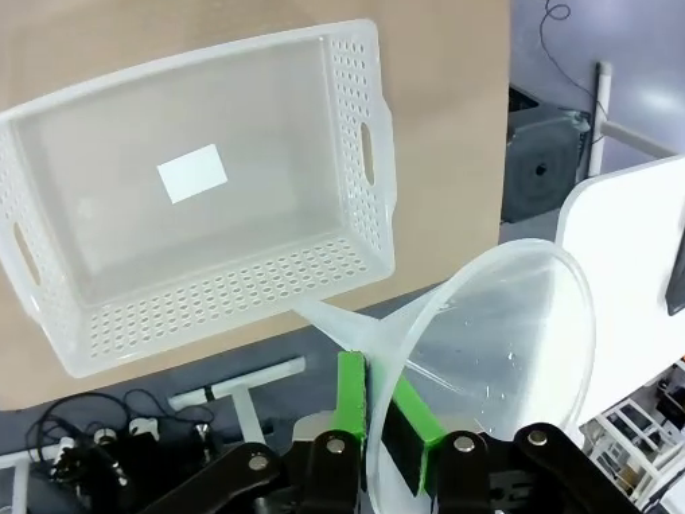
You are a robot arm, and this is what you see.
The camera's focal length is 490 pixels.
Q: In this picture, how far from the camera is pixel <553, 275>? (Unit: cm)
A: 17.0 cm.
Q: How distant is the funnel seen at <503, 347> from pixel <413, 277>? (Unit: cm)
A: 34.3 cm.
Q: Less than 40 cm from the camera: is that where the funnel seen at <503, 347> is?
A: Yep.
Q: checking depth order, pixel <459, 178> or pixel <147, 180> nearer the camera?
A: Pixel <147, 180>.
